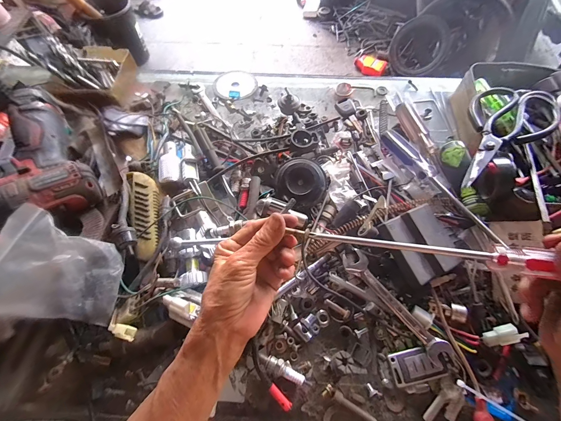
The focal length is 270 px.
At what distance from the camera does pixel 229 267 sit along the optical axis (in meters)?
0.23

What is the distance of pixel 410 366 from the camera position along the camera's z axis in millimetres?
285

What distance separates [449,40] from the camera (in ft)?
6.29

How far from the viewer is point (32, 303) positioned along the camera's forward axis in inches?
9.80

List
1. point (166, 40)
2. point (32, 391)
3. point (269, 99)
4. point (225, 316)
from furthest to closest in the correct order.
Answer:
1. point (166, 40)
2. point (269, 99)
3. point (32, 391)
4. point (225, 316)

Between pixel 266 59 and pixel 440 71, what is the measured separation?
1.38 m

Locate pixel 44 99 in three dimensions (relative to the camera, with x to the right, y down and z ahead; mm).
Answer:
(-319, -149, 363)

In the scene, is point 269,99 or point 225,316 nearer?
point 225,316

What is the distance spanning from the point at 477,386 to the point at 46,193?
1.647 ft

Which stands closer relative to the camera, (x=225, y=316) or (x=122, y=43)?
(x=225, y=316)

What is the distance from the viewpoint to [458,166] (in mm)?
345

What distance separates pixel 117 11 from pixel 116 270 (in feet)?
6.99

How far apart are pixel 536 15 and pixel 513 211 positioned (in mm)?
2235

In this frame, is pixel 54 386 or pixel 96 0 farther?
pixel 96 0

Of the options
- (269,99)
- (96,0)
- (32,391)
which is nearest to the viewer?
(32,391)

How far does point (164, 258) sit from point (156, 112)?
25.6cm

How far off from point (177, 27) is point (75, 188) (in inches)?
95.71

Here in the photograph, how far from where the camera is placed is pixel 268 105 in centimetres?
45.5

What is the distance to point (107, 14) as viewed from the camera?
1715mm

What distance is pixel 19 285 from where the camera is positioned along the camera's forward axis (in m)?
0.24

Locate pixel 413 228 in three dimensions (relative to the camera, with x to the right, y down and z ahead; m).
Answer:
(0.152, 0.020, 0.306)

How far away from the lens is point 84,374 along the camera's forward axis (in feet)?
0.94

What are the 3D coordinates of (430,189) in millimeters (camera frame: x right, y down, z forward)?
(205, -29, 367)
